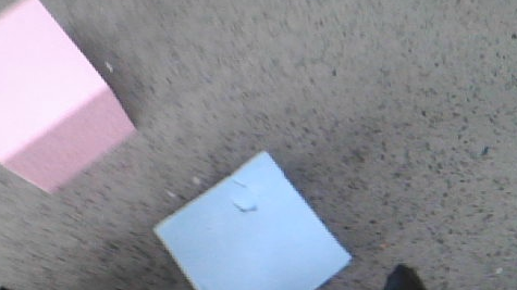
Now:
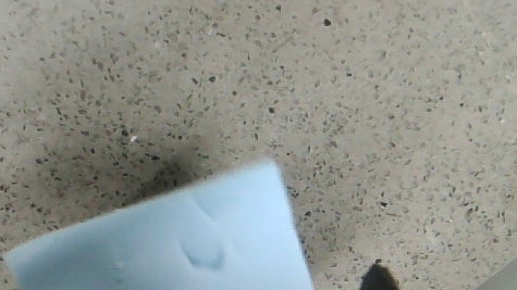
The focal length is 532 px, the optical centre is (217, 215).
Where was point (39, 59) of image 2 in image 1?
[486, 254]
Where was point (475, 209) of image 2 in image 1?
out of view
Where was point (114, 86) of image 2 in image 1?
out of view
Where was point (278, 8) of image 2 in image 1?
out of view
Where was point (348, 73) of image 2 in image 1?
out of view
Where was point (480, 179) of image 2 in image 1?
out of view
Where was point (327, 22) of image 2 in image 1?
out of view
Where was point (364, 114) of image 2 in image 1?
out of view
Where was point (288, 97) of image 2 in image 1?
out of view
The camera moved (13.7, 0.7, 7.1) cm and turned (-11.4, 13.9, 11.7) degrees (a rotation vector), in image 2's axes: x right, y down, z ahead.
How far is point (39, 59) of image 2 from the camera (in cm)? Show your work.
Same point in image 1: (486, 254)
Lens distortion: small
Without the rotation = (486, 254) rotated by (11.4, -13.9, -11.7) degrees = (334, 110)
Disparity in x = 334 - 39 = 295 px
Pixels from centre = 334 - 217 = 117 px
Depth = (focal length × move right - pixels from centre × move ahead) / disparity = (532 × 13.7 - 117 × 7.1) / 295 = (7288.4 - 830.7) / 295 = 6457.7 / 295 = 21.9 cm
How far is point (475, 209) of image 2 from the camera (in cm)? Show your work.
Same point in image 1: out of view, so can't triangulate
Depth by eye ≈ 25.2 cm
